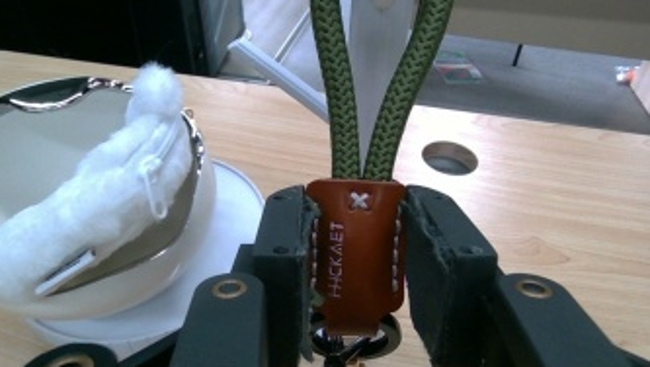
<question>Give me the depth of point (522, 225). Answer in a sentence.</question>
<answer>Point (522, 225) lies at roughly 324 mm from the camera.</answer>
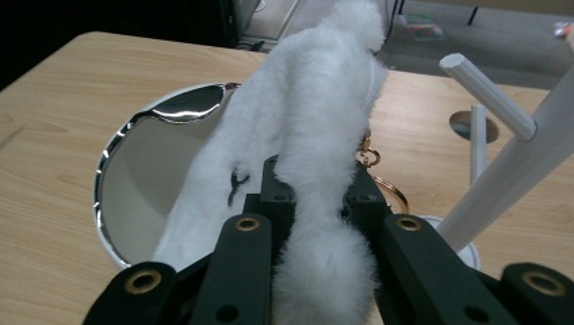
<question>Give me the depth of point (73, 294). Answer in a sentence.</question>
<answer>Point (73, 294) lies at roughly 211 mm from the camera.</answer>
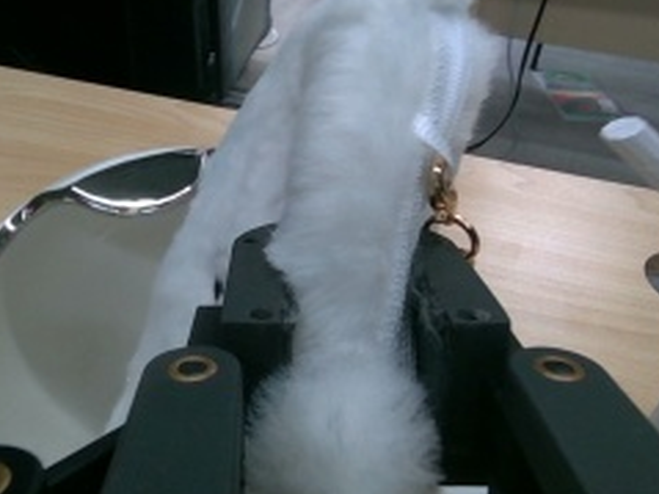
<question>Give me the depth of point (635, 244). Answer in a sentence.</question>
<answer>Point (635, 244) lies at roughly 355 mm from the camera.</answer>
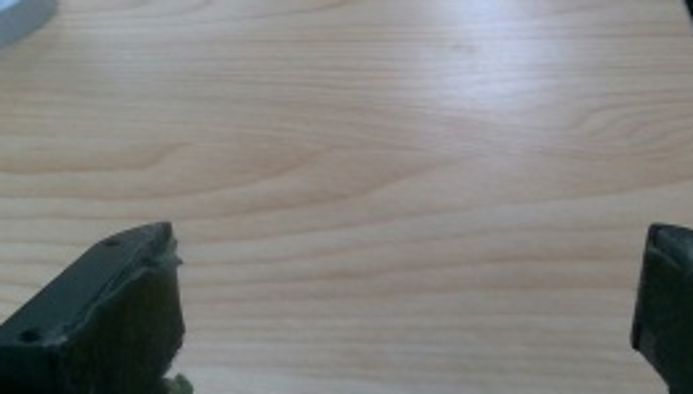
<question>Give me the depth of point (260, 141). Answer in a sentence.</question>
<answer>Point (260, 141) lies at roughly 215 mm from the camera.</answer>
